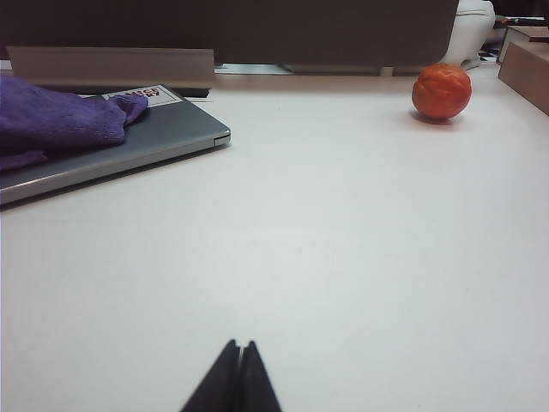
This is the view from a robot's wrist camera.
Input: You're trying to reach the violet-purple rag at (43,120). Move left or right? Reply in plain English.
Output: With the gripper as reference, the violet-purple rag at (43,120) sits to the left.
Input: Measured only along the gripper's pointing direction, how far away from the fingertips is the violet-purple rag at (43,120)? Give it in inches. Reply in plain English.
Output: The approach-axis offset between the TCP and the violet-purple rag at (43,120) is 12.8 inches.
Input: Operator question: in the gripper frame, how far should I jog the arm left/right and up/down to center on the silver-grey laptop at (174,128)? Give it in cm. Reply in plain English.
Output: To center the silver-grey laptop at (174,128) on the tool axis, the gripper moves 12.8 centimetres left and 8.9 centimetres down.
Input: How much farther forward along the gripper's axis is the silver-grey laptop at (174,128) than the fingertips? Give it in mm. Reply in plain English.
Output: The forward distance from the fingertips along the gripper's axis to the silver-grey laptop at (174,128) is 392 millimetres.
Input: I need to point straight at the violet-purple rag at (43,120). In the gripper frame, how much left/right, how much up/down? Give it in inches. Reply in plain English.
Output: To center the violet-purple rag at (43,120) on the tool axis, the gripper moves 9.5 inches left and 2.2 inches down.
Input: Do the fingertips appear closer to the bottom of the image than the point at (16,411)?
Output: No.
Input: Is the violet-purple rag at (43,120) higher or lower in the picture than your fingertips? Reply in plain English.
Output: The violet-purple rag at (43,120) is higher in the picture.
